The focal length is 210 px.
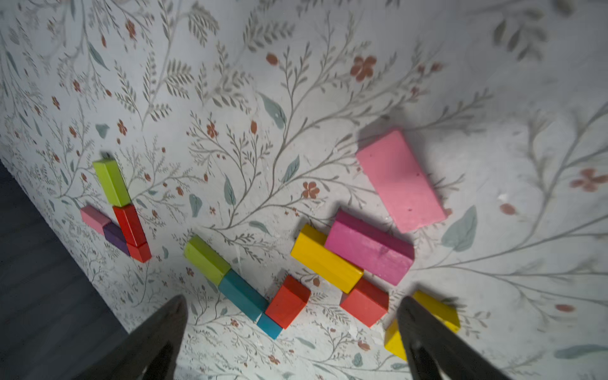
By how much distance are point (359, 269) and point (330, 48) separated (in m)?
0.15

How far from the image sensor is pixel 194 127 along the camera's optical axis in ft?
0.68

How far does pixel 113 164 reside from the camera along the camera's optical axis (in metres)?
0.29

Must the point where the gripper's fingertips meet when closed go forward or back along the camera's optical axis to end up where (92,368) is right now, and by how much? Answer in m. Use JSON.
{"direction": "back", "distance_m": 0.035}

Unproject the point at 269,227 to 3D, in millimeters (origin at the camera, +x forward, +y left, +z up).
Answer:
(215, 25, -39)

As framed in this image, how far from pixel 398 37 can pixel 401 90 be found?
0.03m

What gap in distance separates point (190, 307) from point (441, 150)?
0.41m

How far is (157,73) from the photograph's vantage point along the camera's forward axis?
0.669 ft

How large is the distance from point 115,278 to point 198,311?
0.25 meters

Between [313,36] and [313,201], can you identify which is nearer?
[313,36]

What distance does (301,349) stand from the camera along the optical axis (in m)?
0.27

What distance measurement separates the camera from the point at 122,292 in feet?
1.56

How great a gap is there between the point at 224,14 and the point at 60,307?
0.77 meters

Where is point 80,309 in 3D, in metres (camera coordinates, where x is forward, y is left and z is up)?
(0.560, 0.562, -0.303)

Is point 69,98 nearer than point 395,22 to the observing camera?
No

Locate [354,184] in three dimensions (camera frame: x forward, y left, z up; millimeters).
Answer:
(162, -45, 1)

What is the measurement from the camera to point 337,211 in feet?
0.58

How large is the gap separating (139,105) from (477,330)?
0.36 m

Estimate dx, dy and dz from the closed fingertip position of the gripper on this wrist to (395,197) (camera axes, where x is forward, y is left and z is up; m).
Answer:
(0.042, -0.064, 0.044)

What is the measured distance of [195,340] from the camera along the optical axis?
1.310ft

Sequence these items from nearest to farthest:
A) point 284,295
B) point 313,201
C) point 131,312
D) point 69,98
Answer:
point 313,201
point 284,295
point 69,98
point 131,312

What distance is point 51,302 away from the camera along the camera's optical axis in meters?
0.53

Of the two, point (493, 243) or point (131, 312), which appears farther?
point (131, 312)

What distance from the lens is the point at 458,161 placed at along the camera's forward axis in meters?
0.13

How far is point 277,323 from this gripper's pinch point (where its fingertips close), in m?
0.18

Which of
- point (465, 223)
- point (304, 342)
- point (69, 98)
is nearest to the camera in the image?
point (465, 223)

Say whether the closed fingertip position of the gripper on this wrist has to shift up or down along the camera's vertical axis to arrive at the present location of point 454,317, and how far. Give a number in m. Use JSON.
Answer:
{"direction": "down", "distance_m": 0.040}
